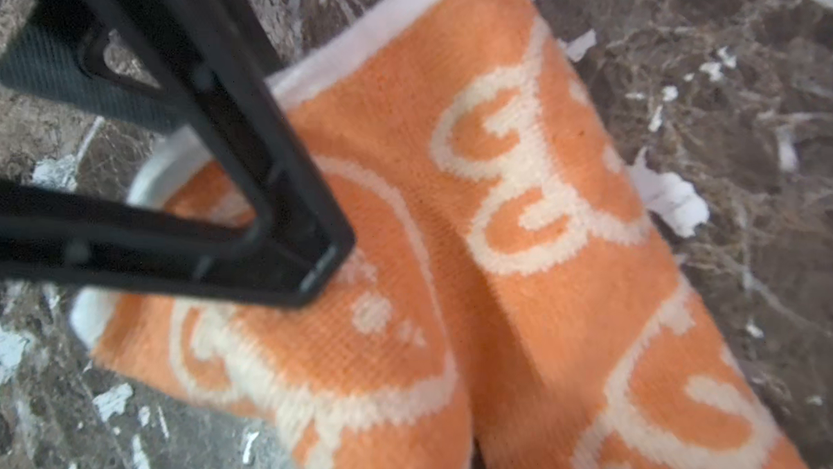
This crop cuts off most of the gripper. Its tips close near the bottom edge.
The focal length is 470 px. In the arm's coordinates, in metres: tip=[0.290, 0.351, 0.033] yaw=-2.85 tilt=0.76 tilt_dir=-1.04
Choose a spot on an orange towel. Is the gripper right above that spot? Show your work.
Orange towel: at (511, 321)
Spot straight below the gripper: (421, 465)
Offset right in the picture: about 0.018 m
Offset up in the picture: about 0.027 m
Picture right, in the arm's axes = (cos(yaw), sin(yaw)) = (cos(-2.85), sin(-2.85)) = (-0.958, -0.287)
Picture up, in the arm's axes = (-sin(yaw), cos(yaw)) = (0.287, -0.958)
Move = offset right * picture right + offset up * picture up = 0.018 * (-0.958, -0.287) + 0.027 * (0.287, -0.958) = (-0.009, -0.031) m
New position = tip + move = (0.290, 0.351) + (-0.009, -0.031) = (0.281, 0.320) m
Distance to move = sqrt((-0.009)^2 + (-0.031)^2) = 0.032 m
Lined up (within 0.02 m)? 0.032 >= 0.02, so no
